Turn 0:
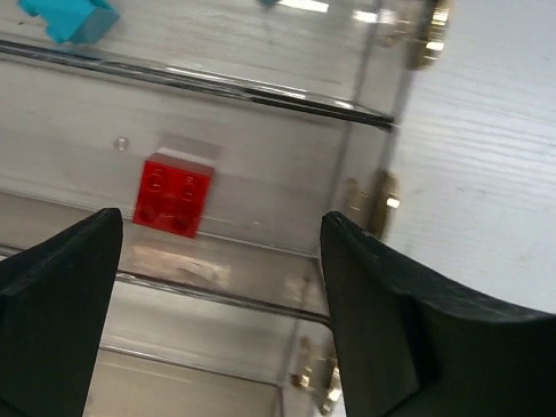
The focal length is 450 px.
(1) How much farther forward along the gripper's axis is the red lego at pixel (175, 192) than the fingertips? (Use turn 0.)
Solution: Approximately 0.042 m.
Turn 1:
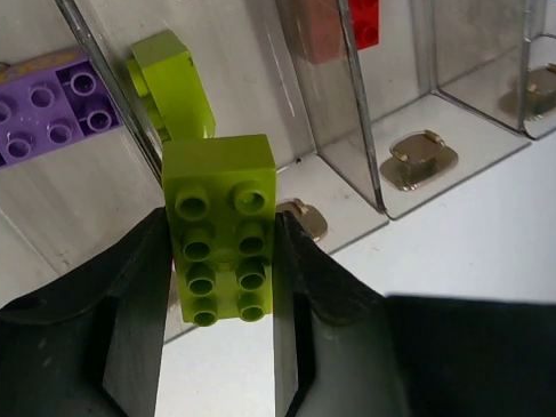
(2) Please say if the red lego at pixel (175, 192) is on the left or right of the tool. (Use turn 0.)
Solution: Hmm, left.
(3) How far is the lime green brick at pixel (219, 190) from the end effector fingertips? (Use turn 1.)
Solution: About 0.025 m straight-line.
